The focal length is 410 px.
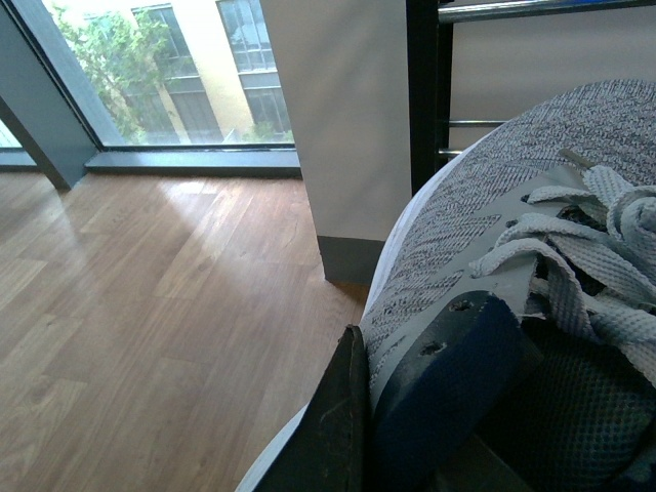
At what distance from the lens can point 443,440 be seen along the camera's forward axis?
0.208 feet

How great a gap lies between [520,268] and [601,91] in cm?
10.6

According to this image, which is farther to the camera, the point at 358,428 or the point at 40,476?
the point at 40,476

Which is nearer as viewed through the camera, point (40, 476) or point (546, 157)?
point (546, 157)

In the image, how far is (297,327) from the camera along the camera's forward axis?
2.611 feet

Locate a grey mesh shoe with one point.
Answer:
(482, 205)

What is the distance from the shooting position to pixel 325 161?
24.83 inches

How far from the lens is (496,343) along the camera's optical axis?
6.6cm

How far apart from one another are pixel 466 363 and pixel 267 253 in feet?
3.058

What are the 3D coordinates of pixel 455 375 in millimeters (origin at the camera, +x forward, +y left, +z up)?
(63, -20, -19)

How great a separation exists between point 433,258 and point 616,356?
4.6 cm

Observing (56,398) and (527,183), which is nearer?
(527,183)

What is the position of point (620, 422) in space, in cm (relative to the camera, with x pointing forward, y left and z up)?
(8.3, -6.0, -3.5)

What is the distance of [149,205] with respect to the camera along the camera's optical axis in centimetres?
125.3

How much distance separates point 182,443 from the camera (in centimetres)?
66.6

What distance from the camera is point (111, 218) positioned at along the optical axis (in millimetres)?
1238

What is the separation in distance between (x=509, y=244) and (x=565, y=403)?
0.113ft

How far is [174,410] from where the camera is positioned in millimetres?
712
